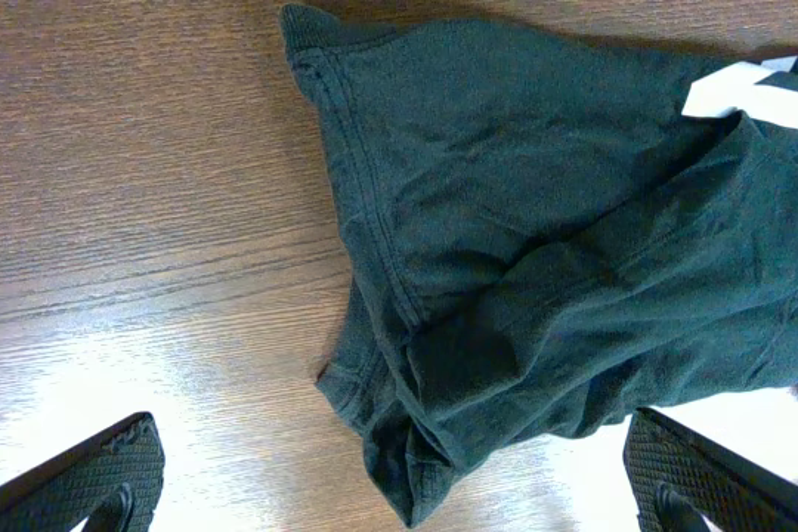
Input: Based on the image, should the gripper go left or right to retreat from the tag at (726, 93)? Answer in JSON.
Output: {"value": "left"}
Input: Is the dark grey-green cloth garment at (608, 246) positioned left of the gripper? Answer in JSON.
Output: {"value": false}
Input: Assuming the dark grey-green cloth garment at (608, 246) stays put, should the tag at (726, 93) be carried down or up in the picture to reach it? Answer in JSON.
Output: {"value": "down"}
